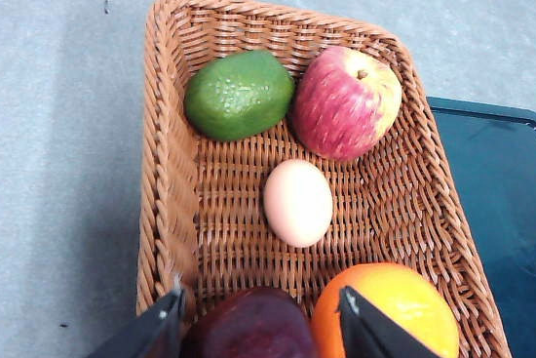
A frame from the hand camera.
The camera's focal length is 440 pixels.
For a 8.6 centimetres opening, is the red-yellow apple located at (x=347, y=102) narrow enough? Reply YES or NO. YES.
For a 2.2 centimetres opening, is the dark green rounded fruit located at (x=239, y=95) narrow enough? Reply YES or NO. NO.
wondering how long the dark green rounded fruit located at (x=239, y=95) is
No need to be exact. About 7 centimetres.
between the large bright orange fruit located at (x=393, y=287) and the red-yellow apple located at (x=347, y=102) which is further from camera The red-yellow apple.
Estimate depth: the dark green rounded fruit located at (x=239, y=95). No need to be exact. About 28 centimetres.
